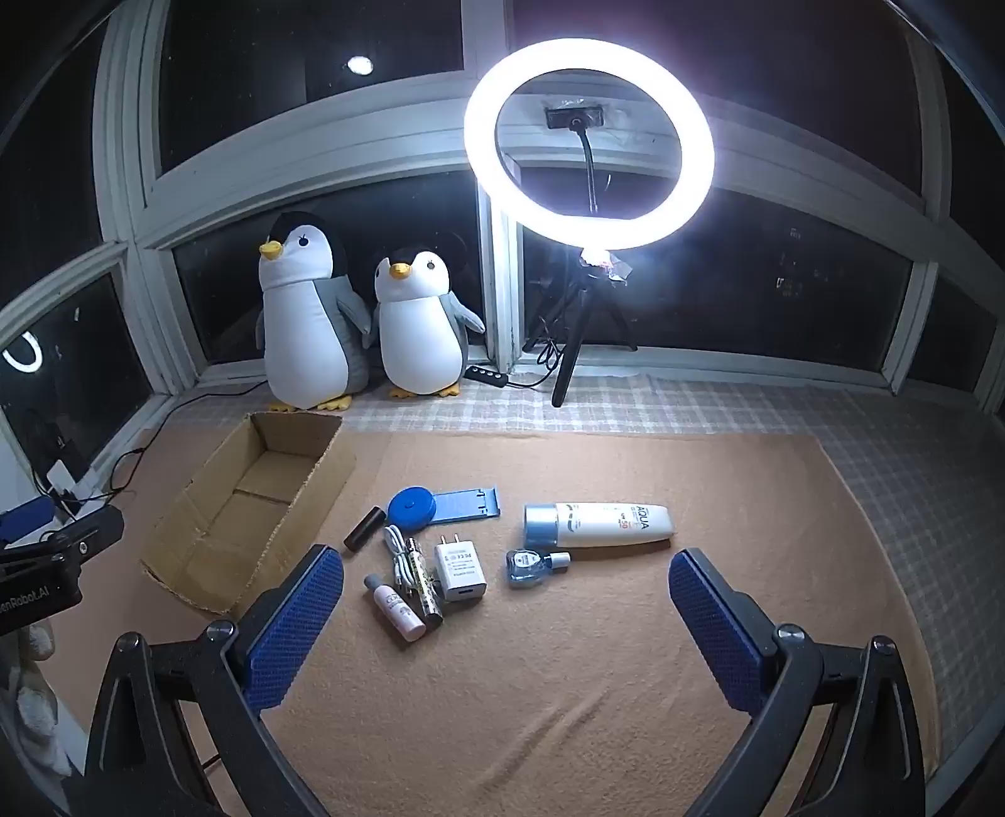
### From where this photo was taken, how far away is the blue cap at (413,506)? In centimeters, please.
Around 37.8 centimeters.

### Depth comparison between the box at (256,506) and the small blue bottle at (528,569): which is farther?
The box.

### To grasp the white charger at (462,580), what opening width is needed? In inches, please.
Around 1.4 inches.

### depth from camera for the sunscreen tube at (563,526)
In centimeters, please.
Around 33.9 centimeters.

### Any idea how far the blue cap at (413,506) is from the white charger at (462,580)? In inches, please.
Around 4.2 inches.

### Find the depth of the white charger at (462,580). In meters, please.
Around 0.302 meters.

